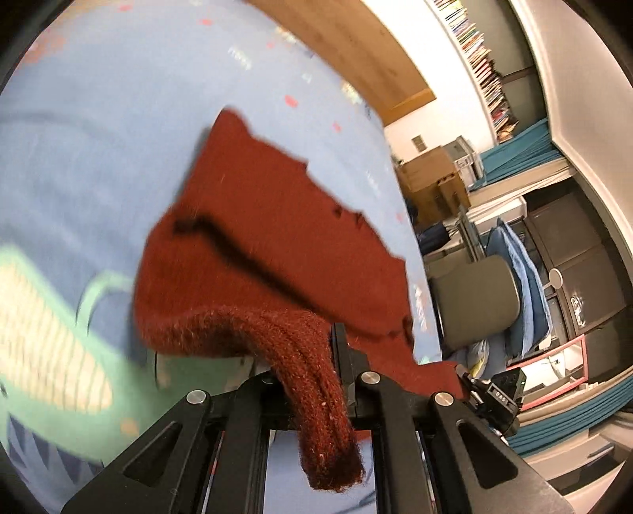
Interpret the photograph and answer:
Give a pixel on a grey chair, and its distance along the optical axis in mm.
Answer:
[475, 297], 996 mm

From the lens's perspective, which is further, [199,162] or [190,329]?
[199,162]

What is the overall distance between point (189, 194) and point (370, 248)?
382 mm

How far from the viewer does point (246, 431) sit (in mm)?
53

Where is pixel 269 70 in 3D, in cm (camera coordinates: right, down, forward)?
(-14.5, -58.2, 54.1)

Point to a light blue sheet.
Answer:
(99, 166)

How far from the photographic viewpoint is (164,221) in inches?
8.14

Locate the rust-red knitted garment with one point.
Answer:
(269,222)

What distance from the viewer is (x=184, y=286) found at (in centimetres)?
20.5

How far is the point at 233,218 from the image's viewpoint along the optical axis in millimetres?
262

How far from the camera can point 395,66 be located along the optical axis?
1200 mm

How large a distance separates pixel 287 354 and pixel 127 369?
0.175 metres

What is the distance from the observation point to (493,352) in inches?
35.53

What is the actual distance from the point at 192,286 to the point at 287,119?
469 mm

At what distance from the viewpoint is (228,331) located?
9.4 cm

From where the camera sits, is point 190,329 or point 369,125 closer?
point 190,329

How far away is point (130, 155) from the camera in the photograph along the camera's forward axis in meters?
0.197

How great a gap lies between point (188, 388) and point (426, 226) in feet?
7.130

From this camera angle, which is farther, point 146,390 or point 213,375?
point 213,375

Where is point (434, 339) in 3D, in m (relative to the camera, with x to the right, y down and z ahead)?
(0.421, 0.267, 0.786)
